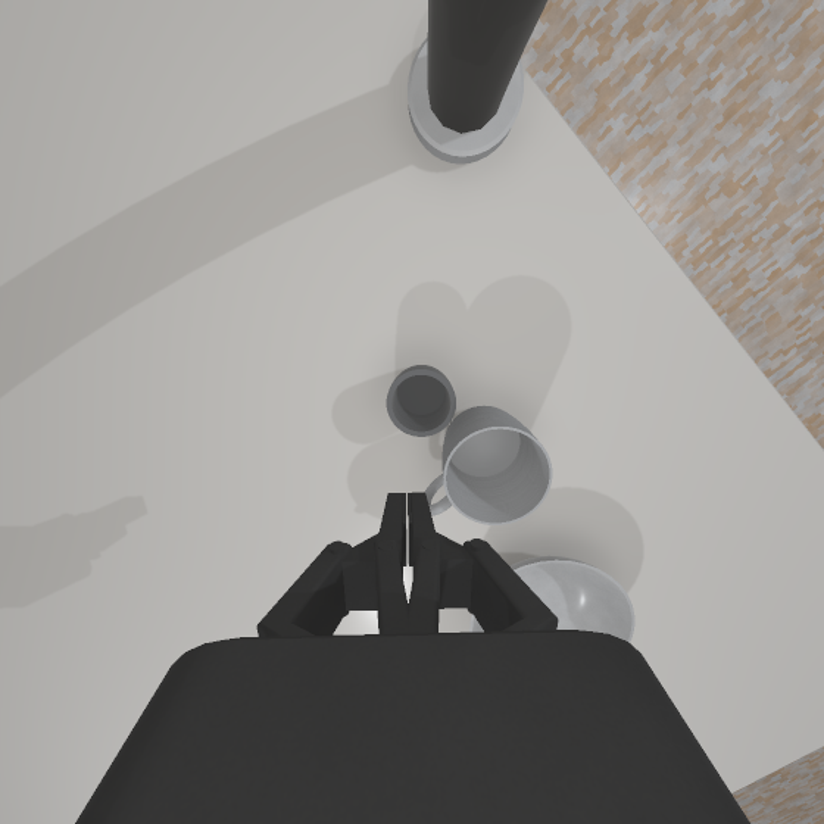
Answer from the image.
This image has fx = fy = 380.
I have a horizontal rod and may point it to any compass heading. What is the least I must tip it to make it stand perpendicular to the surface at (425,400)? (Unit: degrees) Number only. 90
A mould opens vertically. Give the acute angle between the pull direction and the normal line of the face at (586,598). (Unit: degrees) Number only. 35
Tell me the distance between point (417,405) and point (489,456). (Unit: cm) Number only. 9.4
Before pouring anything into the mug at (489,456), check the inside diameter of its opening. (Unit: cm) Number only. 8.5
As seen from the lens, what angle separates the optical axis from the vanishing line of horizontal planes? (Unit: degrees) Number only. 74
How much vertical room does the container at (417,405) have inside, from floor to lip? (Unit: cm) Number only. 4.3
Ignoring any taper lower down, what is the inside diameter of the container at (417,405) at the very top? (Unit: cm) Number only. 5.1
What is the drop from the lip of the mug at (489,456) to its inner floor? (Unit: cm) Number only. 7.9
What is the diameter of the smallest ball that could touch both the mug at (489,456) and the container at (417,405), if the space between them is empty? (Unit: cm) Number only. 0.9
